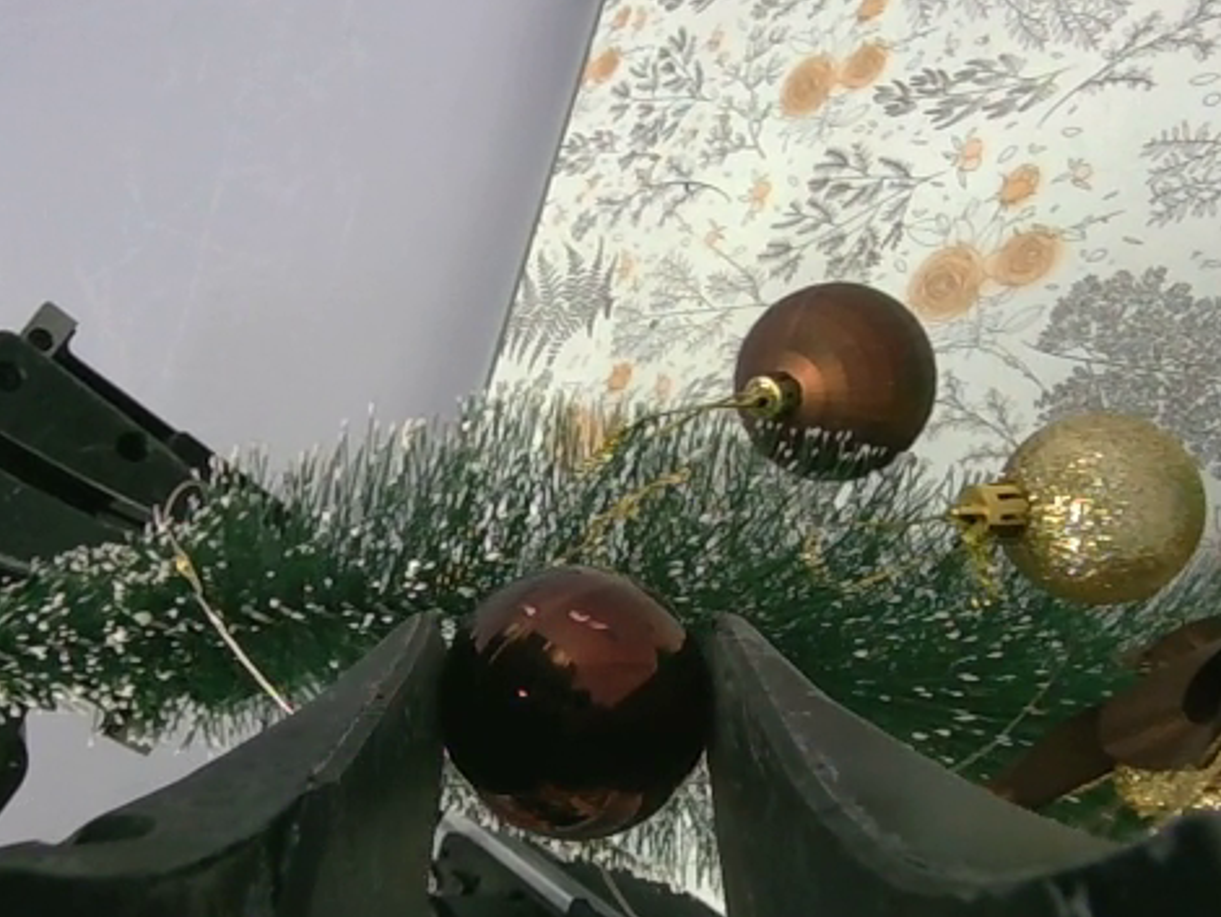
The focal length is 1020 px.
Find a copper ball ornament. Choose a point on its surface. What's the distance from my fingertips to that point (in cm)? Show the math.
Where the fingertips would meet: pixel (569, 648), depth ≈ 14.9 cm
Copper ball ornament: pixel (840, 359), depth ≈ 22.8 cm
Ahead = object depth - fingertip depth = 22.8 - 14.9 = 7.9 cm
Right of the fingertips ≈ 6.0 cm
Down from the fingertips ≈ -5.4 cm
Total distance = √(ahead² + right² + down²) = √(7.9² + 6.0² + (-5.4)²) = 11.3 cm
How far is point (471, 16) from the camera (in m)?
0.819
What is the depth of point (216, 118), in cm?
71.6
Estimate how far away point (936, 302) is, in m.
0.503
